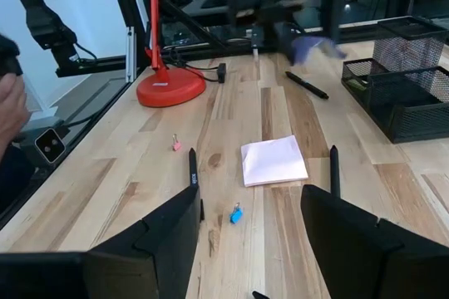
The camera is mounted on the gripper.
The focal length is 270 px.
Q1. camera to the blue clip at pixel column 236, row 214 distance pls
Use metres.
A1. It's about 0.289 metres away.

Q2. camera to the pink clip at pixel column 177, row 145 distance pls
Use metres.
A2. It's about 0.417 metres away.

Q3. how much up/down does the arm need to go, in the gripper's own frame, to face the blue clip at pixel column 236, row 214 straight on
Use metres.
A3. You need 0.111 metres down.

Q4. is the pink clip at pixel column 177, row 145 on the gripper's right side
A4. Nope

Q5. How much lateral travel brings the tool tip in line with the blue clip at pixel column 236, row 214 (metres)?
A5. Best guess: 0.006 metres to the left.

